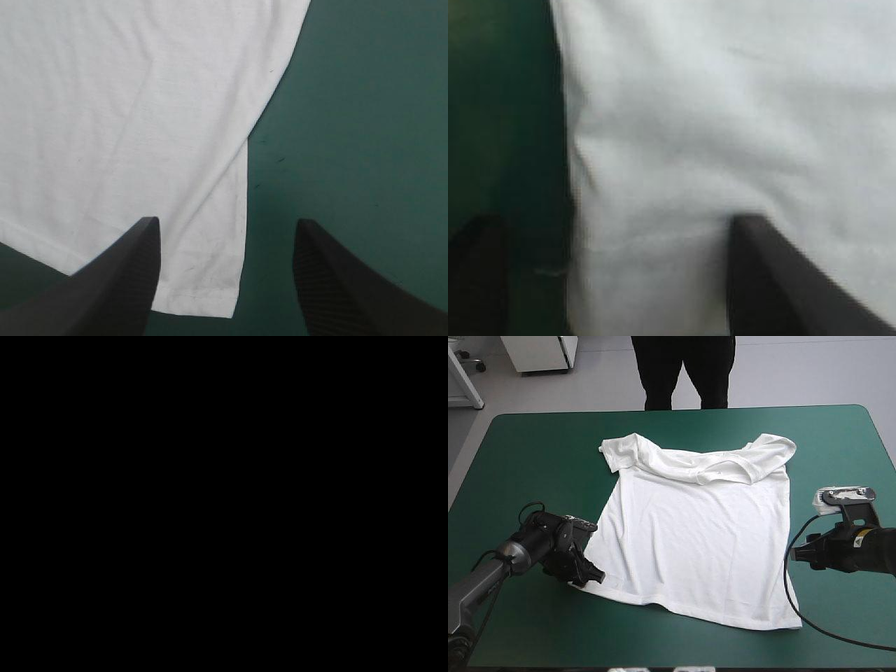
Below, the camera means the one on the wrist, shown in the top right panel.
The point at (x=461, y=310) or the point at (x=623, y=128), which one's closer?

point at (x=461, y=310)

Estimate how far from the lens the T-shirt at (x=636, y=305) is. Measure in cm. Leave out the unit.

12.8

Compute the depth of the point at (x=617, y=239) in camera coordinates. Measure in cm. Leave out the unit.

11.9

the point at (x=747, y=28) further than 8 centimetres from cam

Yes

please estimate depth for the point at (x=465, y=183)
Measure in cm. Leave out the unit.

11.8

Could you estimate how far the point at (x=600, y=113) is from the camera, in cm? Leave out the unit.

10.7

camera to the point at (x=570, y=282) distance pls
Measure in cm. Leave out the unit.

12.6

